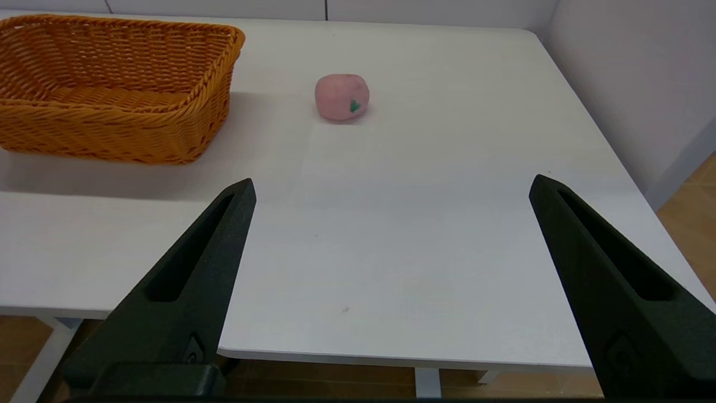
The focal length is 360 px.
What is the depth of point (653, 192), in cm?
37.5
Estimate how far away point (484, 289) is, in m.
0.279
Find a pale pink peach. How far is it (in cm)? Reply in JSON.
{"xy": [342, 88], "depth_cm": 40.2}
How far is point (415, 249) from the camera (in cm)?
30.3
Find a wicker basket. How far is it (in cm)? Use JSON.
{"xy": [115, 83], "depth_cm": 45.4}
